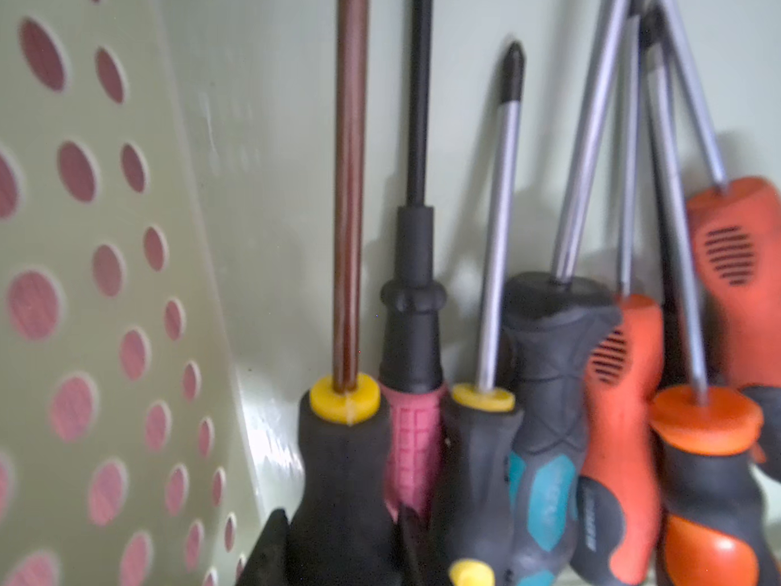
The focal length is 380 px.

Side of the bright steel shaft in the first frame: right.
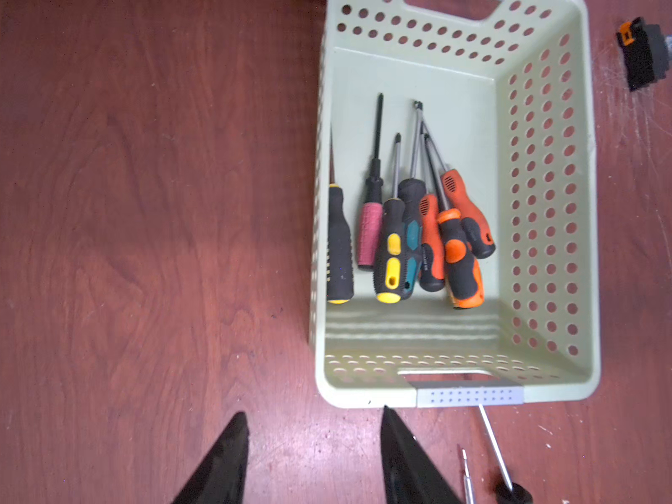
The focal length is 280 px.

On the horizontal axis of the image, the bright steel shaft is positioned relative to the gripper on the right.
